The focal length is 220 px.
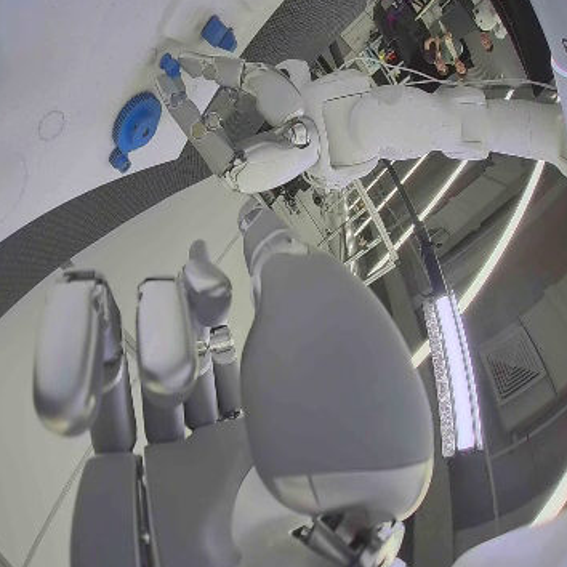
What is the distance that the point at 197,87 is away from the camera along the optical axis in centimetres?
22.7

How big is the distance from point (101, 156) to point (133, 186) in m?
0.115

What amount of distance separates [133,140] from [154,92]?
0.162ft

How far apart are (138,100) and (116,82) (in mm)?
35

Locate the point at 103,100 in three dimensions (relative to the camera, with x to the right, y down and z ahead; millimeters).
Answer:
(-153, -133, 119)

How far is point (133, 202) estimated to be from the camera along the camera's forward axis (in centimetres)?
30.9

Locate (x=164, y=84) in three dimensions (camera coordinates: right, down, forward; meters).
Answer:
(-0.109, -0.156, 0.152)

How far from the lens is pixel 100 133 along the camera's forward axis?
5.60 inches

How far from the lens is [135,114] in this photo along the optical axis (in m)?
0.157

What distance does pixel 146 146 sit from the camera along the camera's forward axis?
0.230 metres

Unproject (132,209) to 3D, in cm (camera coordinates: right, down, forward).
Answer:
(-26.9, -11.1, 31.7)

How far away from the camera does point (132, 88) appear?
0.141 metres

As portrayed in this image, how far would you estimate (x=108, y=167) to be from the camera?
187mm

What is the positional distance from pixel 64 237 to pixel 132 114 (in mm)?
161

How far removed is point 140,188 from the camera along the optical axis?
0.295m

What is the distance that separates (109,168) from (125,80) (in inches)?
3.99

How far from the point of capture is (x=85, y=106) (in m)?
0.106

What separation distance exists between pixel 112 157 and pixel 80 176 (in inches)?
1.61
